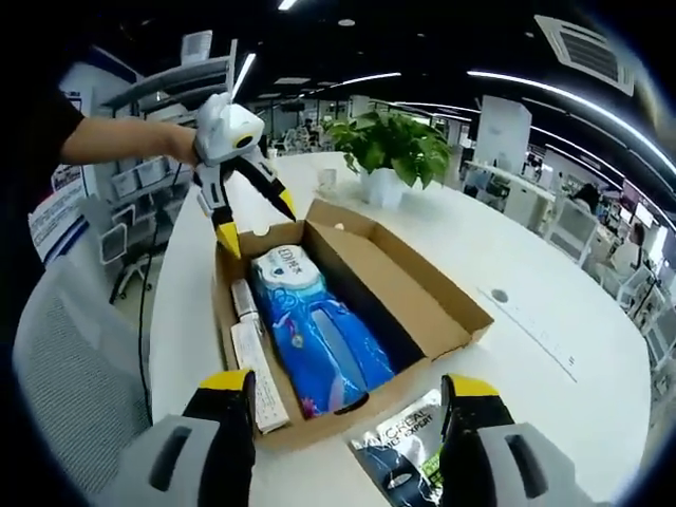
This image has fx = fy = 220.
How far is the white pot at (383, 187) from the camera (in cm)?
67.0
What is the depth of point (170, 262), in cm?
39.0
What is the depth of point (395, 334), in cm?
20.3
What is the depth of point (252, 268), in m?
0.318
